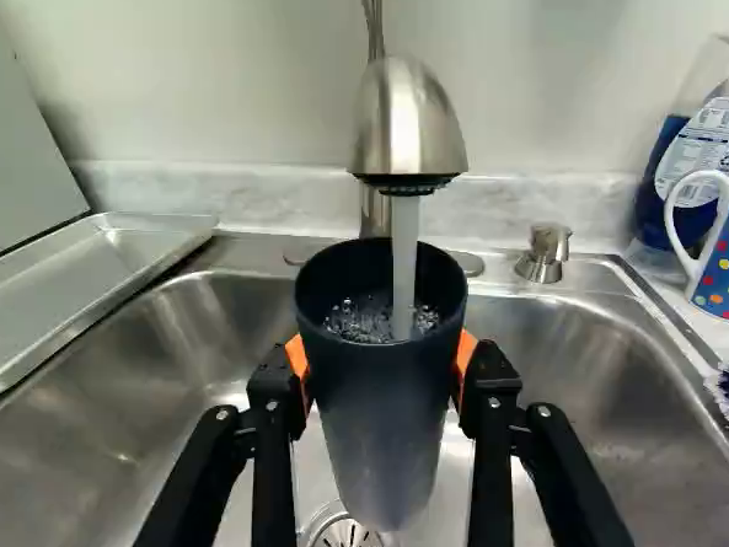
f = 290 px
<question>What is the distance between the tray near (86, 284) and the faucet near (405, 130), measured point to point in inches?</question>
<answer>17.7</answer>
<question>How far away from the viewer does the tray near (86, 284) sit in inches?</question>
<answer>14.8</answer>
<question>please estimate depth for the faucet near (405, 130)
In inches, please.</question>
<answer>4.5</answer>
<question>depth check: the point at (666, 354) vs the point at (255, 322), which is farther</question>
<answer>point at (255, 322)</answer>
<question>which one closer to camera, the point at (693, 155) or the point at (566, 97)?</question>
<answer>point at (693, 155)</answer>
